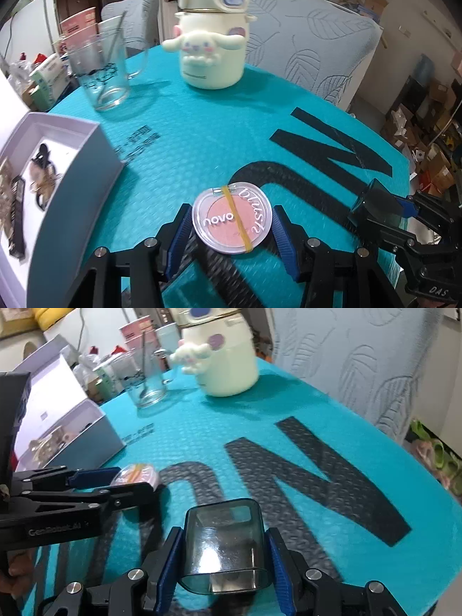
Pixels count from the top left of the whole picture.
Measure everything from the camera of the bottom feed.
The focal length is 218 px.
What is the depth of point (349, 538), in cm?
11.8
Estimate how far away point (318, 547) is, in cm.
12.3
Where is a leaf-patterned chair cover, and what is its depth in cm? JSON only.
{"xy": [363, 333], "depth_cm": 23.0}
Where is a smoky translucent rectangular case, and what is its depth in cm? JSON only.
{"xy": [226, 548], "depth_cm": 9.6}
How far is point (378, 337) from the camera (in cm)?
20.5
